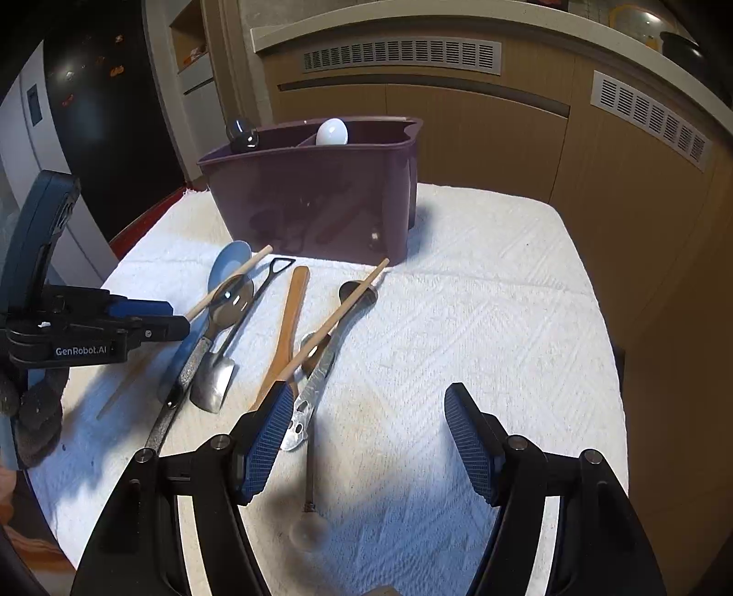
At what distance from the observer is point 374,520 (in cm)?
11.8

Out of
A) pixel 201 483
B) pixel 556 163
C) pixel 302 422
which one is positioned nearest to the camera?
pixel 201 483

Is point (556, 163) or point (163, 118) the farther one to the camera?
point (163, 118)

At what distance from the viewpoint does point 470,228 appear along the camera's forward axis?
26.2cm

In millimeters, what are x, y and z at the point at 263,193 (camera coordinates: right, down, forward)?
(-84, -94, 202)

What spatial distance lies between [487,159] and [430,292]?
52.4cm

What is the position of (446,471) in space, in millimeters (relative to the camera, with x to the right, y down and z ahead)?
(43, 87, 132)

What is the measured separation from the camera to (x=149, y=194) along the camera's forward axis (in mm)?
1577

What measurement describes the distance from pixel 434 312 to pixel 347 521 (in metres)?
0.148

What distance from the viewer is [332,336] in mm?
188

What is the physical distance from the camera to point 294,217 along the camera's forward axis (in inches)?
8.45

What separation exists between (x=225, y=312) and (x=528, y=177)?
63.7cm

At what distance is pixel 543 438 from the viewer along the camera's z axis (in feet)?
0.440

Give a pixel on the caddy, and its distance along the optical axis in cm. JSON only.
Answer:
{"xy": [316, 193], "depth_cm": 19.0}

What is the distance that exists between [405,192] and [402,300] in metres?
0.079

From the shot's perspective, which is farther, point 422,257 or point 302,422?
point 422,257

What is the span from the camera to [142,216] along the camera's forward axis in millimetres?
1621

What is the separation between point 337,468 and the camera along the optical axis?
0.138m

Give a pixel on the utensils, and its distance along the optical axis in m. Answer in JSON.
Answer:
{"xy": [289, 325], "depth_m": 0.197}
